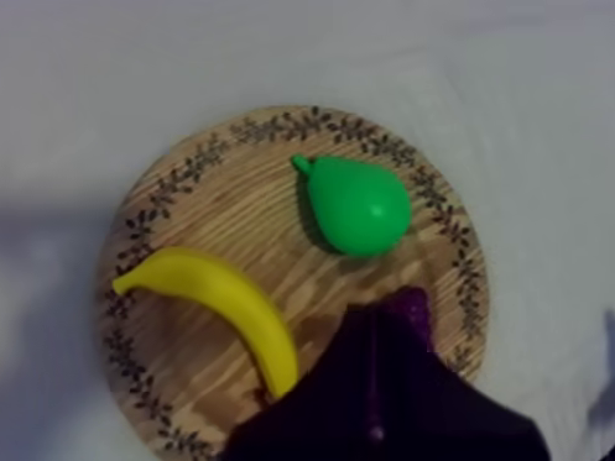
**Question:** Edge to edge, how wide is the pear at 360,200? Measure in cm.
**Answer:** 6.8

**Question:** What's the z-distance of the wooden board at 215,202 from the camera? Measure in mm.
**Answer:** 356

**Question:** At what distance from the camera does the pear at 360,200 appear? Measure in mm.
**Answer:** 346

